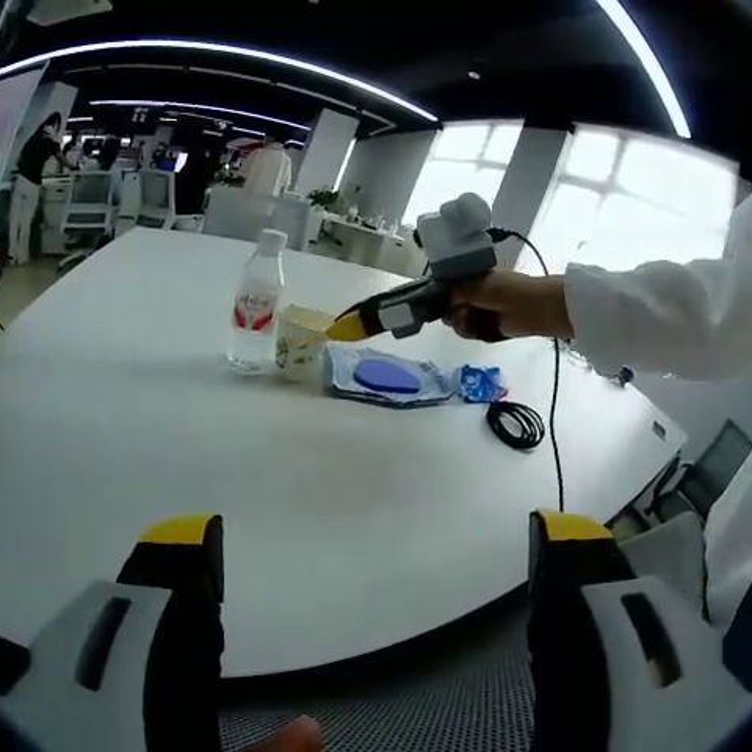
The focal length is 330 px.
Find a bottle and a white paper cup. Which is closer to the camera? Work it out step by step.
Bottle: pixel (257, 298), depth: about 34.2 cm
White paper cup: pixel (301, 328), depth: about 38.3 cm
Comparison: 34.2 < 38.3
Closer to the camera: bottle
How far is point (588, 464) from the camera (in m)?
0.493
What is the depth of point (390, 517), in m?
0.282
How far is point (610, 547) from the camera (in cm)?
7.1
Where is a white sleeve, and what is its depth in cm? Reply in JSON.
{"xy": [633, 321], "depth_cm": 21.6}
